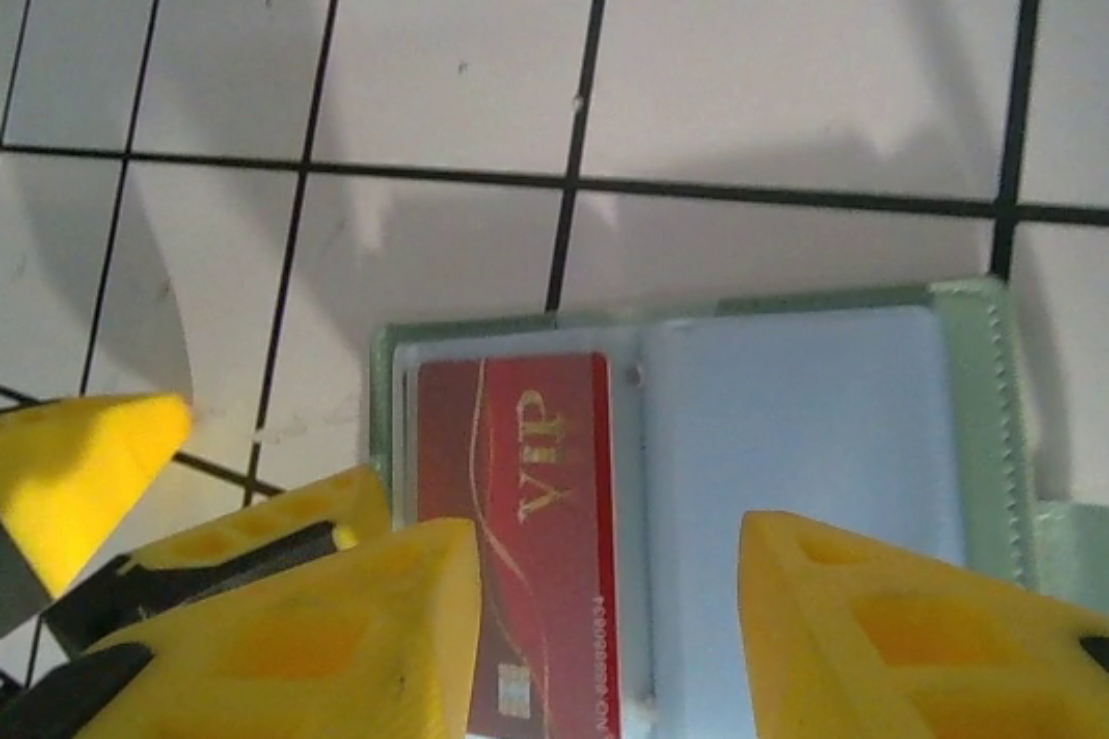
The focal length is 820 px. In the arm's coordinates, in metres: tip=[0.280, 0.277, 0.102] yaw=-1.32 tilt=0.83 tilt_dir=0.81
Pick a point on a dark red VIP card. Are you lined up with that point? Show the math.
Dark red VIP card: at (516, 507)
Going straight down, the gripper lands at: (819, 498)
Error right in the image ≈ -0.068 m
Error up in the image ≈ -0.003 m
Image right, in the arm's axes = (cos(yaw), sin(yaw)) = (cos(-1.32), sin(-1.32)) = (0.248, -0.969)
Image up, in the arm's axes = (-sin(yaw), cos(yaw)) = (0.969, 0.248)
Move = error right × image right + error up × image up = -0.068 × (0.248, -0.969) + (-0.003) × (0.969, 0.248) = (-0.020, 0.065) m
Target = tip + move = (0.280, 0.277) + (-0.020, 0.065) = (0.260, 0.342) m
Length of the move = √((-0.020)² + 0.065²) = 0.068 m
Lined up (within 0.02 m)? 0.068 ≥ 0.02, so no
